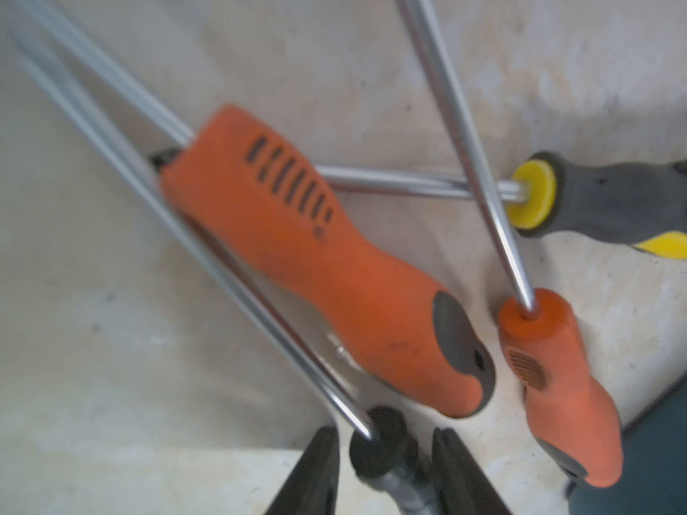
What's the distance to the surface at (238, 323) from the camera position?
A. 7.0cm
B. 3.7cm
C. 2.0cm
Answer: A
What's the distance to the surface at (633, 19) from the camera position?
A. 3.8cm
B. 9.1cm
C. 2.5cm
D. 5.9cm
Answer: D
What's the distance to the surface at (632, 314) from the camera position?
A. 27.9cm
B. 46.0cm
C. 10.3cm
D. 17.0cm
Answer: C
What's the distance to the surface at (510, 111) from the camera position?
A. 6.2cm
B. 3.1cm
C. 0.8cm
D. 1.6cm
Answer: A
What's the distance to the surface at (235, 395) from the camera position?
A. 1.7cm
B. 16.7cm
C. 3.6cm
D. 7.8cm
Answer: D
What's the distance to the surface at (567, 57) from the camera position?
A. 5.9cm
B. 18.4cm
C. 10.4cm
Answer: A
